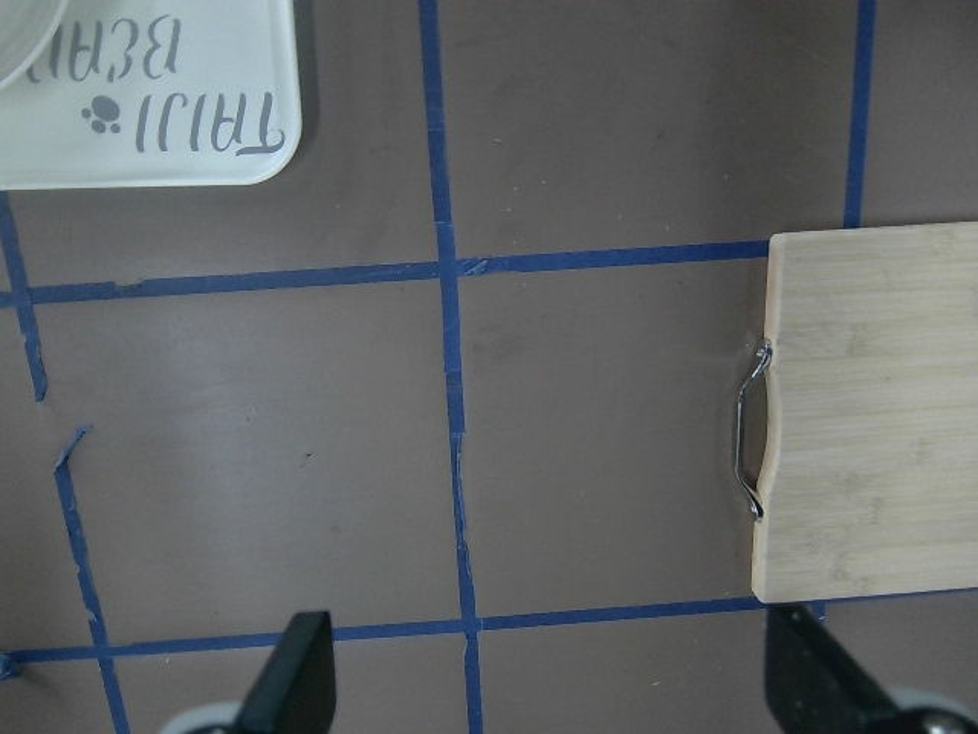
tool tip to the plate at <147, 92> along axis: 24.1 centimeters.
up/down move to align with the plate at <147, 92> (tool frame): Up 18.0 centimeters.
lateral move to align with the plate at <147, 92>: Left 19.8 centimeters.
